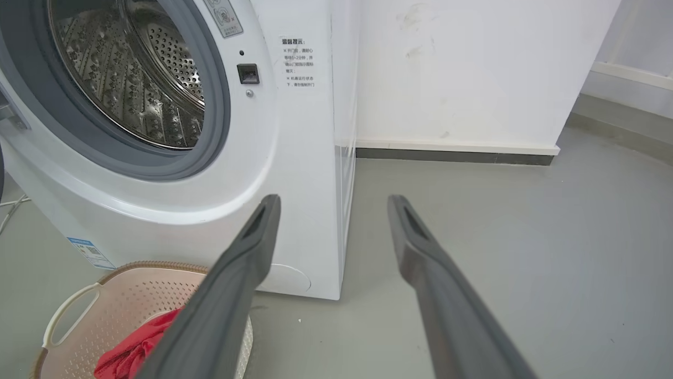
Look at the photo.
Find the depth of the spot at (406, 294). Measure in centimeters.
Somewhere near 61.6cm.
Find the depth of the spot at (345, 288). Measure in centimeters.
Somewhere near 63.2cm.
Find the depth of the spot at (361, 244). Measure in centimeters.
Somewhere near 73.6cm.
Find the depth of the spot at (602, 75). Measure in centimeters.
Somewhere near 121.0cm.
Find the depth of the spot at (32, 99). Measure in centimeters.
Somewhere near 37.3cm.
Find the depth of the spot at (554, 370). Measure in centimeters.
Somewhere near 48.6cm.
